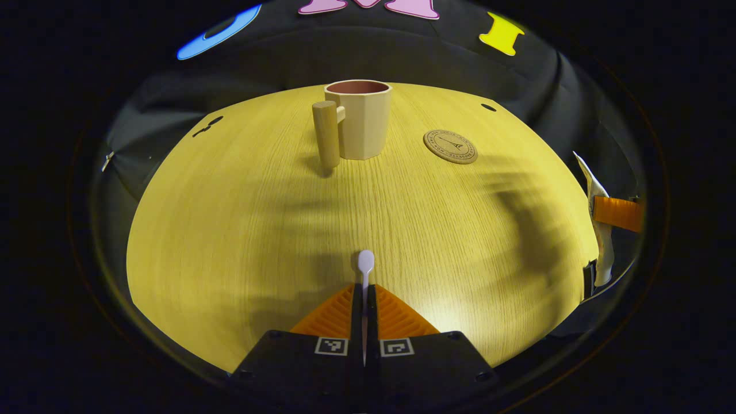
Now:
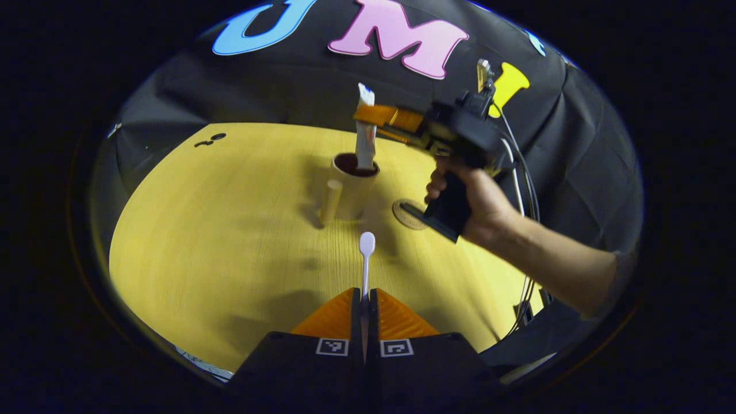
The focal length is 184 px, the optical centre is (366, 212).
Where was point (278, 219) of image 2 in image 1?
[276, 176]
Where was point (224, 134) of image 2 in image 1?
[221, 117]
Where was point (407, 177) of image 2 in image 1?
[434, 110]
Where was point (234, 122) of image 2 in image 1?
[231, 104]
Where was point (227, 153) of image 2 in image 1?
[225, 130]
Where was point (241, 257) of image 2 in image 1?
[233, 229]
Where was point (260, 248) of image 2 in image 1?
[254, 213]
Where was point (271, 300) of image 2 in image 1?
[266, 280]
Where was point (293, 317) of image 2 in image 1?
[295, 303]
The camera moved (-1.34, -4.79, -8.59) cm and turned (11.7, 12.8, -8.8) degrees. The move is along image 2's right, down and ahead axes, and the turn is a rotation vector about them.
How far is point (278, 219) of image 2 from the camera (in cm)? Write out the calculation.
Match in image 1: (276, 176)
Lens distortion: too large to triangulate
Depth by eye ≈ 28.3 cm
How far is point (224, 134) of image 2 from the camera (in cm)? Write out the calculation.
Match in image 1: (221, 117)
Lens distortion: too large to triangulate
Depth by eye ≈ 41.1 cm
